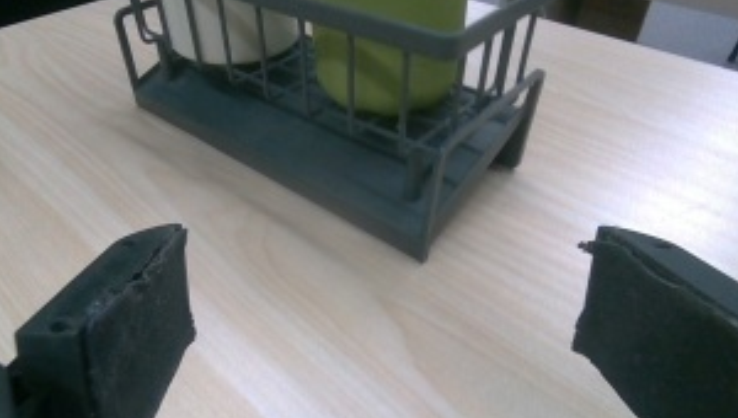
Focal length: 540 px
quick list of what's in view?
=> wire rack, green container, white container, table, gripper fingers
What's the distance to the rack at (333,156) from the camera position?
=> 27.6 cm, roughly.
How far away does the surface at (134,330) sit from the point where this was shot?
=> It's about 7.4 cm away.
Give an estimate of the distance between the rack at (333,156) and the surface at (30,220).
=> My estimate is 15.8 cm.
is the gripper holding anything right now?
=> no, it's empty
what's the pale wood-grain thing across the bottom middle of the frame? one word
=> table
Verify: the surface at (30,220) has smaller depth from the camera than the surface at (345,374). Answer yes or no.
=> No
